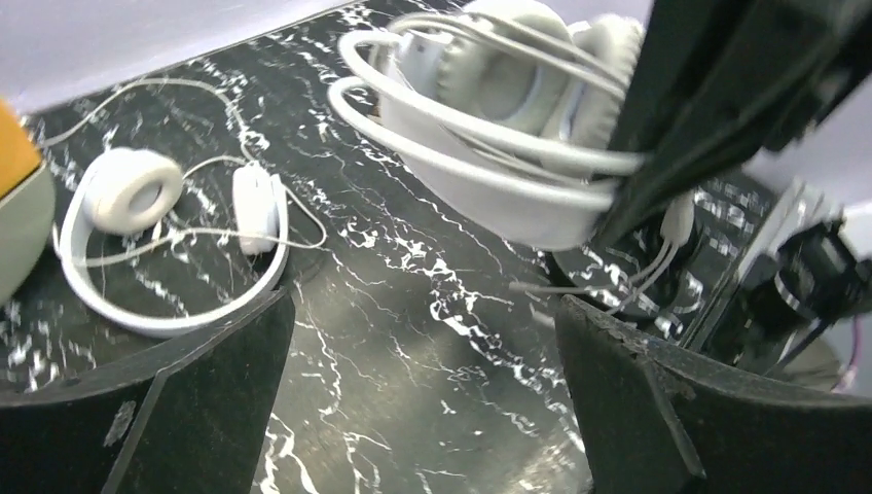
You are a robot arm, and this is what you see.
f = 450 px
Which way should the big white over-ear headphones at (129, 190) be pushed to move it toward the middle of the photo, left or right?
right
With pixel x growing to the right, is the x of the grey ear cup at (582, 120) minus the x of the big white over-ear headphones at (129, 190) positive or negative?
positive
